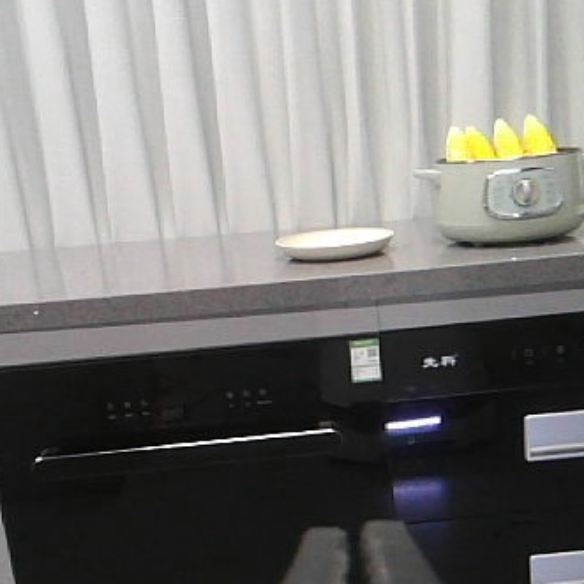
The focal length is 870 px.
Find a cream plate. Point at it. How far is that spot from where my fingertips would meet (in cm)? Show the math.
Where the fingertips would meet: at (347, 583), depth: about 12.0 cm
Cream plate: at (332, 244), depth: about 143.3 cm
Forward = object depth - fingertip depth = 143.3 - 12.0 = 131.3 cm
Right of the fingertips: about -2.2 cm
Down from the fingertips: about -22.8 cm
Straight-line distance = sqrt(forward^2 + right^2 + down^2) = sqrt(131.3^2 + (-2.2)^2 + (-22.8)^2) = 133.3 cm
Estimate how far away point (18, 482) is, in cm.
130.7
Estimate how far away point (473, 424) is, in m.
1.329
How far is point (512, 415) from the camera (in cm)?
133.4
